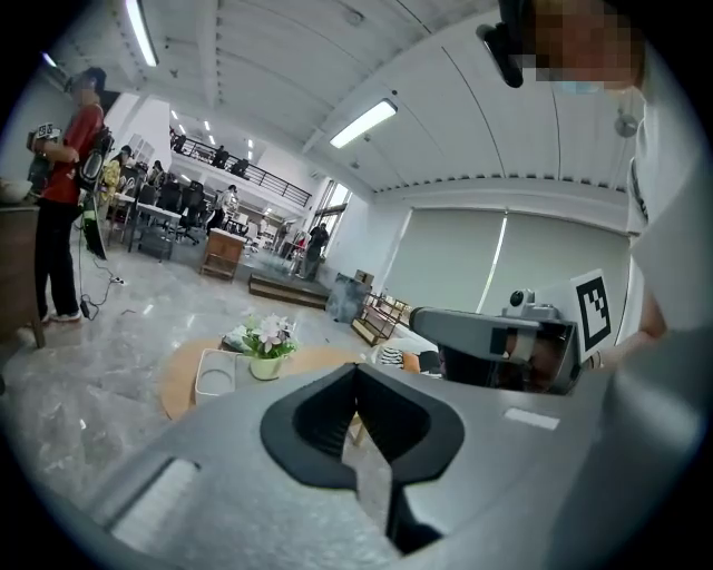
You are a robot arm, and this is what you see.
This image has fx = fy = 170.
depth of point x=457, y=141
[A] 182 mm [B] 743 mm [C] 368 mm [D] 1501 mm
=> D
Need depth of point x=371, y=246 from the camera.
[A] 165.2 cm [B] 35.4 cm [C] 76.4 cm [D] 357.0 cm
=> D
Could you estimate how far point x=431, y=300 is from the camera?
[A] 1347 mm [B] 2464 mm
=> B
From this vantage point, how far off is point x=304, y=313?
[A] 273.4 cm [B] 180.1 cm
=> A
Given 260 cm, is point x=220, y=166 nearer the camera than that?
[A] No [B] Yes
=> A
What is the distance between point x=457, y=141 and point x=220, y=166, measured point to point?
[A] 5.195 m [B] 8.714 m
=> B
